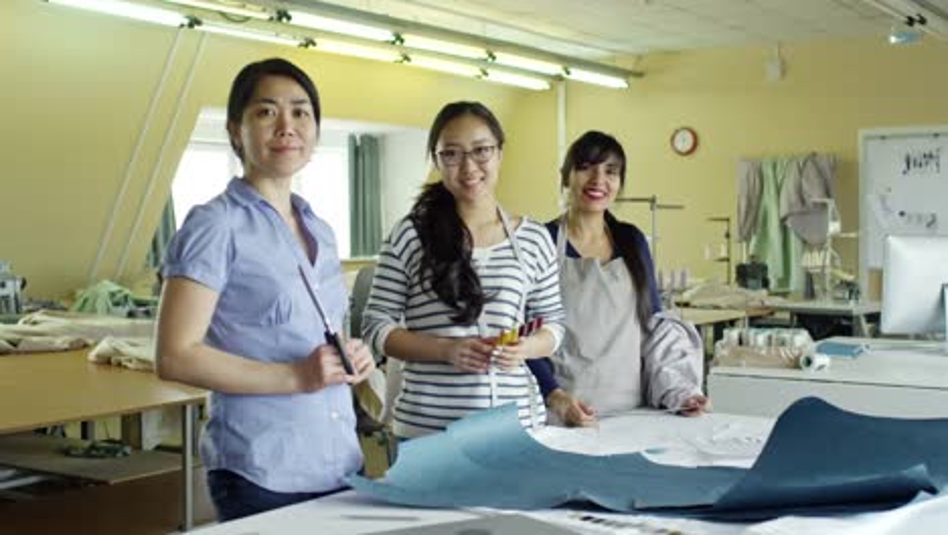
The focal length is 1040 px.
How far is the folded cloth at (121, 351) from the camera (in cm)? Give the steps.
Opposite edges: (88, 353), (154, 354)
Physical size ≈ 24.0 cm
Apparent size = √((154 − 88)² + (354 − 353)²) = 66 px
Depth = focal length × physical size ÷ apparent size = 1040 × 24.0 ÷ 66 = 378.2 cm
